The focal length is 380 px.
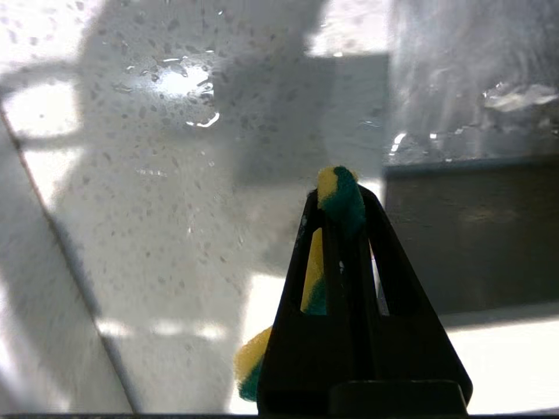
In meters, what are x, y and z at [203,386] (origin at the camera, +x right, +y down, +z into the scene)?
(-0.050, 0.118, 0.254)

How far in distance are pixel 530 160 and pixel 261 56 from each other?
390 millimetres

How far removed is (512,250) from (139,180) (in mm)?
285

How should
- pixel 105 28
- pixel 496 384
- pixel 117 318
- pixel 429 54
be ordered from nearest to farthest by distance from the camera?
pixel 105 28 → pixel 117 318 → pixel 496 384 → pixel 429 54

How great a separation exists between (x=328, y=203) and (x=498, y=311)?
19.6 cm

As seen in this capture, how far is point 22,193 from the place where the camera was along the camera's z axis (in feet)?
0.557

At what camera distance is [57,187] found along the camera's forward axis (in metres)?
0.180

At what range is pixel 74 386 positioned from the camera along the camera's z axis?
19.6 centimetres

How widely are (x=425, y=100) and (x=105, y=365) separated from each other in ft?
1.190

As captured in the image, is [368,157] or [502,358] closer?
[368,157]

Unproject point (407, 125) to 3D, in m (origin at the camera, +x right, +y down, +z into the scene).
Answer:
(0.136, -0.089, 0.394)

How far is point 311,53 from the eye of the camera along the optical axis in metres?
0.162

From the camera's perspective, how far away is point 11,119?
165 mm

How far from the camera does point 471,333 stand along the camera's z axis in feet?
0.800

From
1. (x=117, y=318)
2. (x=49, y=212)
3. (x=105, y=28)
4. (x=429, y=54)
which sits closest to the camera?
(x=105, y=28)

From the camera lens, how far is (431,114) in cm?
39.2

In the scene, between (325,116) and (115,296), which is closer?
(325,116)

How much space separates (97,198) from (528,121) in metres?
0.434

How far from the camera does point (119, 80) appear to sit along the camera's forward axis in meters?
0.161

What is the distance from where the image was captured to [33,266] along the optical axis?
0.567 feet

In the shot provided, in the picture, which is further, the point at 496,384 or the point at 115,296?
the point at 496,384

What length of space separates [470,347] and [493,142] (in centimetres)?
25.7

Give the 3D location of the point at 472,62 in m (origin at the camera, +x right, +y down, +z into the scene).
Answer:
(0.197, -0.151, 0.373)
